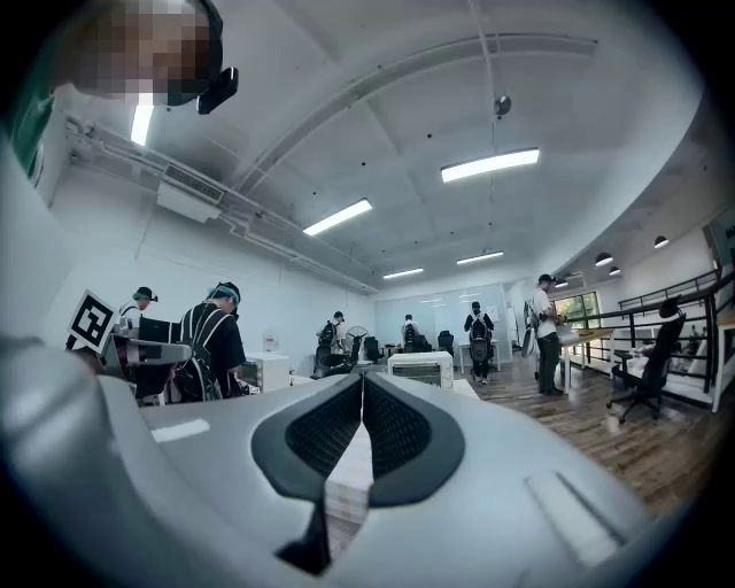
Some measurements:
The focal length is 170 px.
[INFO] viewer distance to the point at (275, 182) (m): 2.54
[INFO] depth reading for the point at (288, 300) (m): 3.68
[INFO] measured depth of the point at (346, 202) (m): 3.28
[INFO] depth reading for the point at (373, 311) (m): 6.38
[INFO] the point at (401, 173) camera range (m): 2.61
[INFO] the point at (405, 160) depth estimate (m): 2.34
